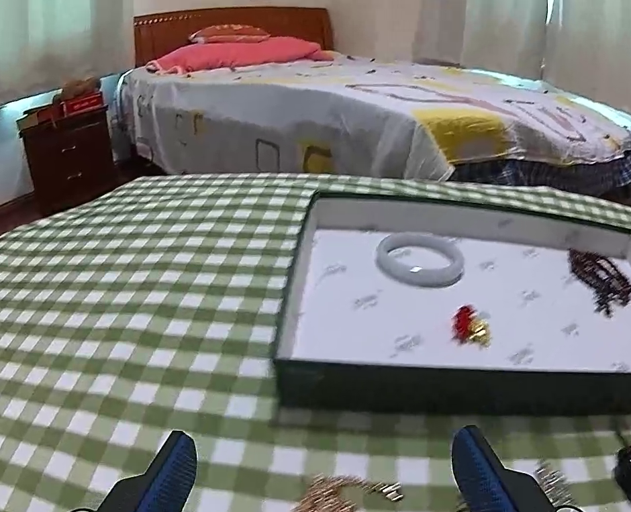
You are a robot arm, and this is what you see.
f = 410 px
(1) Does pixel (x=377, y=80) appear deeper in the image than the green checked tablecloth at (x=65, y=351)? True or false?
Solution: true
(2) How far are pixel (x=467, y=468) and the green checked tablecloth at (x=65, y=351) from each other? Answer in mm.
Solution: 250 mm
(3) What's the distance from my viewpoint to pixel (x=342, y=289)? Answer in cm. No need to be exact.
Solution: 28 cm
